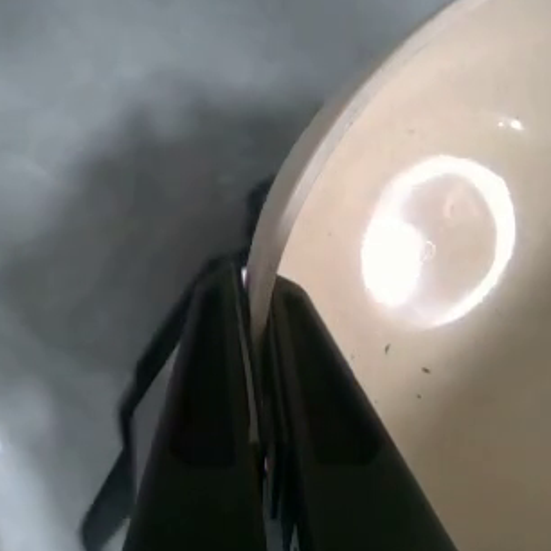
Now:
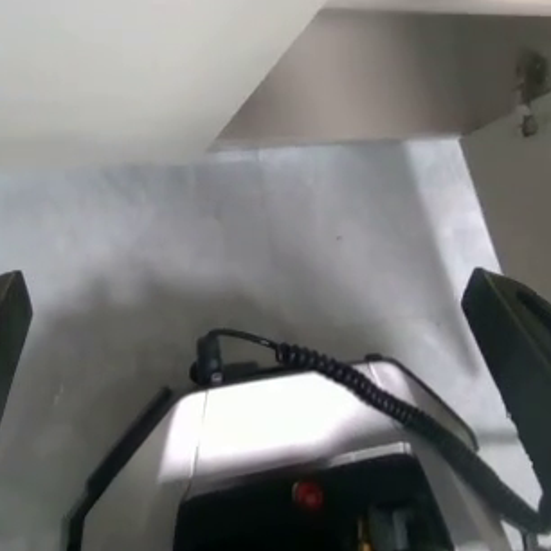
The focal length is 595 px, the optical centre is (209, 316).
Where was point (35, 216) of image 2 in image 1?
[46, 41]
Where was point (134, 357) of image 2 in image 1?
[191, 202]
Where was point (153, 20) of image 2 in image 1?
out of view
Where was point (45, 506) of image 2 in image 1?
[118, 369]
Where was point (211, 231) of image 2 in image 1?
[272, 25]
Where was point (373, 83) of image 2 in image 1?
out of view
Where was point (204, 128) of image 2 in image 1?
out of view
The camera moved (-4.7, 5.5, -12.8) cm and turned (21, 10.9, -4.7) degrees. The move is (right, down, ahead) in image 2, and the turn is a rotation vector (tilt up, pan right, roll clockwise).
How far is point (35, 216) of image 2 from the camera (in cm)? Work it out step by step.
Match in image 1: (46, 41)
Lens distortion: small
With the camera's turn undone = (46, 41) rotated by (-21, -10.9, 4.7) degrees = (-47, 251)
Disparity in x = -47 - 35 = -82 px
Pixels from centre = -47 - 209 = -256 px
Depth = (focal length * move right - pixels from centre * move ahead) / disparity = (595 * (-4.7) - (-256) * (-12.8)) / (-82) = (-2796.5 - 3276.8) / (-82) = -6073.3 / (-82) = 74.1 cm
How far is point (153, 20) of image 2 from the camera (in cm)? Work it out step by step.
Match in image 1: out of view, so can't triangulate
Depth by eye ~ 35.5 cm
